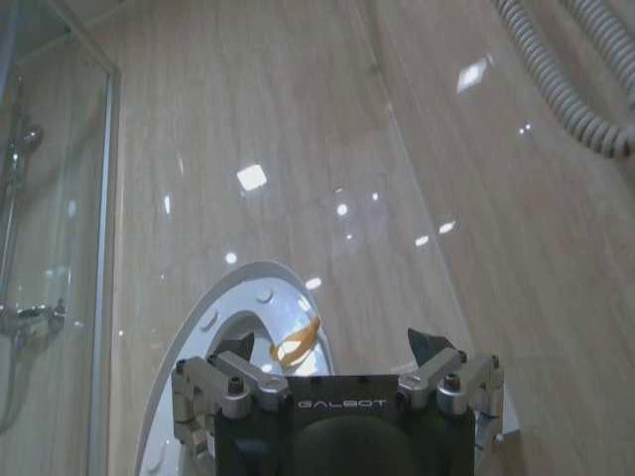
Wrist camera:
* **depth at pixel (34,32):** 110.2 cm
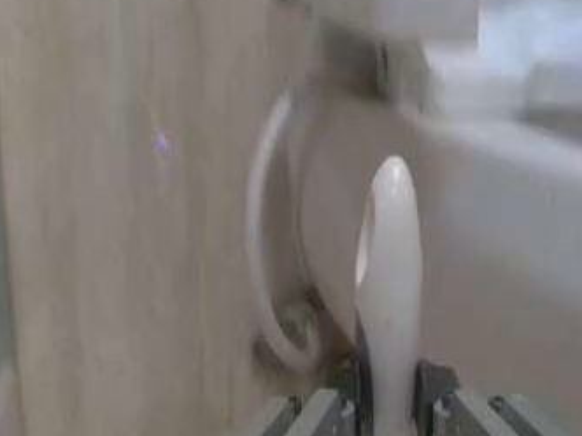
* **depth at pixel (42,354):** 68.1 cm
